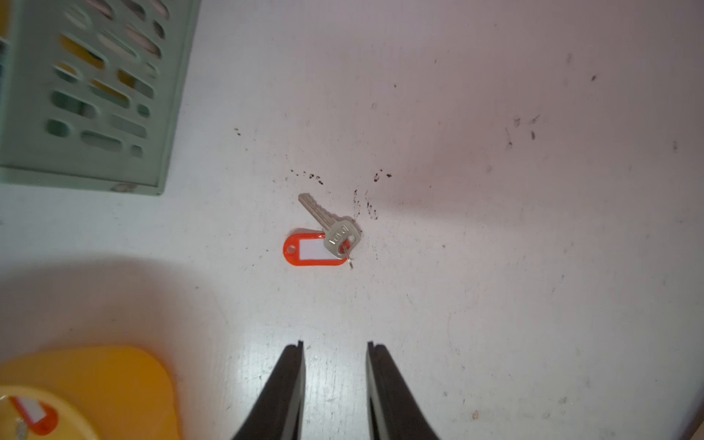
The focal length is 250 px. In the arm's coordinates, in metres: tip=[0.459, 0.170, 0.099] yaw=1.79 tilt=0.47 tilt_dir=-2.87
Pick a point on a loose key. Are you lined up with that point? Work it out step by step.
Loose key: pixel (339, 236)
Spot straight below the gripper: (344, 292)
Offset right in the picture: about -0.005 m
Offset up in the picture: about 0.039 m
Picture right, in the arm's axes = (cos(yaw), sin(yaw)) = (cos(1.79), sin(1.79)) = (-0.217, 0.976)
Picture up, in the arm's axes = (-sin(yaw), cos(yaw)) = (-0.976, -0.217)
Move = offset right * picture right + offset up * picture up = -0.005 * (-0.217, 0.976) + 0.039 * (-0.976, -0.217) = (-0.037, -0.013) m
Goal = tip + move = (0.459, 0.170) + (-0.037, -0.013) = (0.422, 0.157) m
Length of the move = sqrt((-0.037)^2 + (-0.013)^2) = 0.039 m
Lined up (within 0.02 m)? 0.039 >= 0.02, so no
